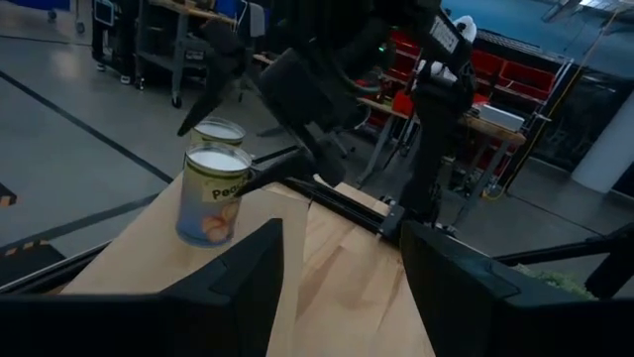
What is the longest dimension of the silver-topped can at pixel x=216, y=162? approximately 11.2 centimeters
Do you know how wide the silver-topped can at pixel x=216, y=162 is? approximately 6.1 centimeters
